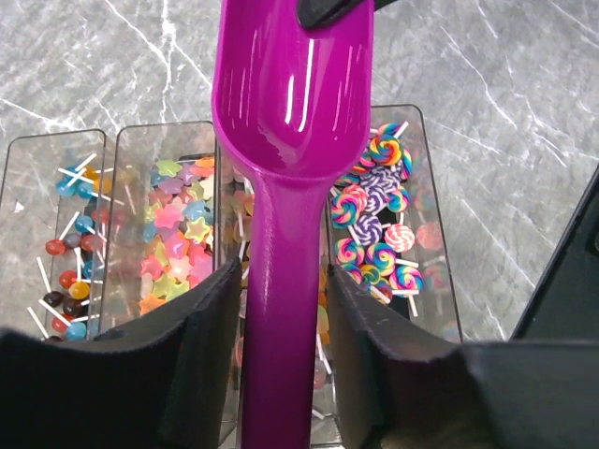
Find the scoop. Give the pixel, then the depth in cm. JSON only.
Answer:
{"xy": [290, 84], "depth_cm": 16.4}

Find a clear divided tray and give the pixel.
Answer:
(434, 215)

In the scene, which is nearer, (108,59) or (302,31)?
(302,31)

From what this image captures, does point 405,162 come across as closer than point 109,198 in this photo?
Yes

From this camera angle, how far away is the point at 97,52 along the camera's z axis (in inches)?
14.85

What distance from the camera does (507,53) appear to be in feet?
1.197

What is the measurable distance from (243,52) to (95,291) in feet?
0.774

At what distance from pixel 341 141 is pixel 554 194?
0.894 feet

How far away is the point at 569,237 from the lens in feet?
1.017

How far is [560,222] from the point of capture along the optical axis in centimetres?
31.4

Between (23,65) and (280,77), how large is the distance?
36.1cm

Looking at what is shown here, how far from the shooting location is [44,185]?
1.099 feet

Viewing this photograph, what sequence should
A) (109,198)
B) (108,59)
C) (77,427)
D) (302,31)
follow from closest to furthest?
(77,427), (302,31), (109,198), (108,59)

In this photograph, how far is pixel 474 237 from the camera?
312mm

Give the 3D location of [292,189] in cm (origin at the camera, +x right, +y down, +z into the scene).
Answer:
(-0.2, -1.3, 12.8)

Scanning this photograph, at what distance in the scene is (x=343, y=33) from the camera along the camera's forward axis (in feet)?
0.505

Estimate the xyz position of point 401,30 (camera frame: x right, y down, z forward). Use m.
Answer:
(0.107, -0.204, 0.376)

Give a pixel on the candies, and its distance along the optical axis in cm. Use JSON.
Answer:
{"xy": [173, 233], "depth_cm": 30.5}

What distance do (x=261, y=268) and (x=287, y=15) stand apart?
0.379 ft

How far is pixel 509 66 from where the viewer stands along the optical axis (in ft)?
1.183
